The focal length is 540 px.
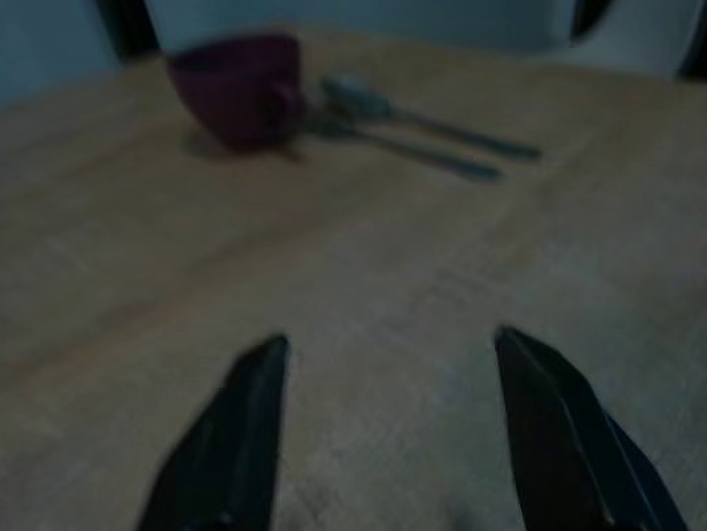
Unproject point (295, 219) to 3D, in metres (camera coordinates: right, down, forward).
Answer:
(-0.035, -0.027, 0.318)

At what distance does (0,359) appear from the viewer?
0.252 meters

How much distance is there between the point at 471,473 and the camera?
0.179 meters

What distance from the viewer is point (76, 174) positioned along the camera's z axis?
16.12 inches

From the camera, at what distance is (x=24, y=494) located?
192mm

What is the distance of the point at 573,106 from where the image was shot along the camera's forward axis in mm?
405

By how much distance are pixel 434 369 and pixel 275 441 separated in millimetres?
133

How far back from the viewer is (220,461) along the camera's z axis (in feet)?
0.235

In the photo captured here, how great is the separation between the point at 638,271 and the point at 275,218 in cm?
19.6

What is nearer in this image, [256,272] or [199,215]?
[256,272]

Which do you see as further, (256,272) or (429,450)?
(256,272)

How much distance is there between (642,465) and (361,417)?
0.138 meters

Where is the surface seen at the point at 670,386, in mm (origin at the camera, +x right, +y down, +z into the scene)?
(118, 45, 199)

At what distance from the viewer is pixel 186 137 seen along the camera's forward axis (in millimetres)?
438

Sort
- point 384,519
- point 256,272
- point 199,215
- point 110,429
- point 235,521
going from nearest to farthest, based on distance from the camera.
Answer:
point 235,521, point 384,519, point 110,429, point 256,272, point 199,215

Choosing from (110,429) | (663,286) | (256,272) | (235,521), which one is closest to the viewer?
(235,521)

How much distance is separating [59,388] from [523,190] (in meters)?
0.264

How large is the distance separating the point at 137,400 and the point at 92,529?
54mm

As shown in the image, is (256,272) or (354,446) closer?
(354,446)

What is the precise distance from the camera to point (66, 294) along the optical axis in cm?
28.7

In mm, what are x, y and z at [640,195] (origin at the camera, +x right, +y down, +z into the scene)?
(160, -39, 303)

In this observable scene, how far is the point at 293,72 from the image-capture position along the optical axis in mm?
369

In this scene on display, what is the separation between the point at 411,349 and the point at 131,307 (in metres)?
0.144
